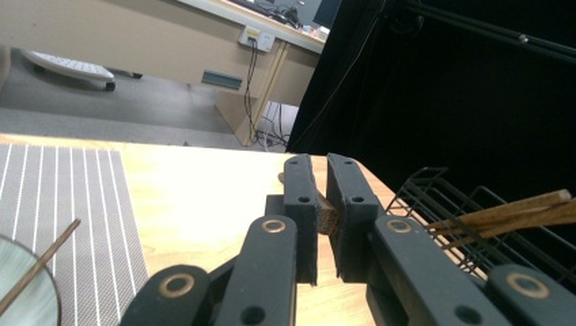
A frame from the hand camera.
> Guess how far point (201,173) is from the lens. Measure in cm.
Approximately 40.6 cm
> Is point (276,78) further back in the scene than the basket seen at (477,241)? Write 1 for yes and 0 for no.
1
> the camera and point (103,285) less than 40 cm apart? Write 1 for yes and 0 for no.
1
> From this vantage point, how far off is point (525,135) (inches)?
Approximately 39.7 in
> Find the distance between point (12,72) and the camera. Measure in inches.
Approximately 58.5 in
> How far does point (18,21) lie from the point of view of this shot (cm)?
Approximately 103.1 cm
